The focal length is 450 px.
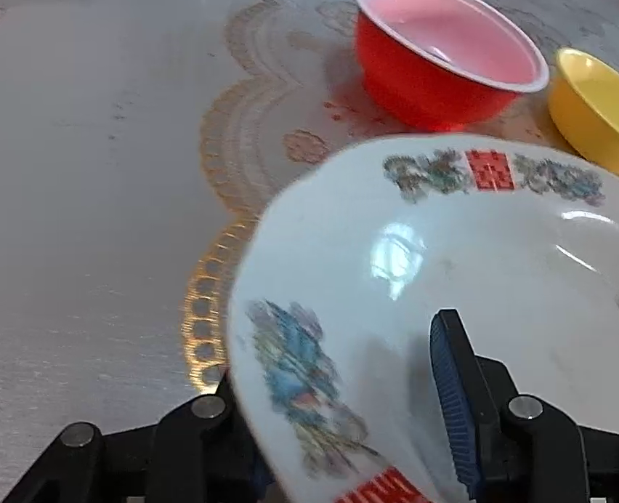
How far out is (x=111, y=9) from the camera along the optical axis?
0.226 meters

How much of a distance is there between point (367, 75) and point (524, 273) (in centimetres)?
13.5

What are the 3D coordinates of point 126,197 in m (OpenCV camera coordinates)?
(-0.072, -0.020, 0.164)

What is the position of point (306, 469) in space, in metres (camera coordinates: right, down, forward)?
(-0.001, 0.040, 0.075)

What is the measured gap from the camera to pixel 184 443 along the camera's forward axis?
0.234 feet

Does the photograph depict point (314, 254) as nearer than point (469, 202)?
Yes

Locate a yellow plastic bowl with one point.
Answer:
[610,110]

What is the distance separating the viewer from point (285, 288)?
4.38 inches

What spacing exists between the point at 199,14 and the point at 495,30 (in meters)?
0.185

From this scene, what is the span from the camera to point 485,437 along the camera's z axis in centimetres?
7.0

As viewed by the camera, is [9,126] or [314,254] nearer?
[314,254]

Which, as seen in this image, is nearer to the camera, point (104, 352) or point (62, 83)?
point (104, 352)

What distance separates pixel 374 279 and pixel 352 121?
0.362 ft

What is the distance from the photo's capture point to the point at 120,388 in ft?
0.419

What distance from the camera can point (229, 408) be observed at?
81mm

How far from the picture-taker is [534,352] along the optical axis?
0.473 feet

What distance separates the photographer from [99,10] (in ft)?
0.732
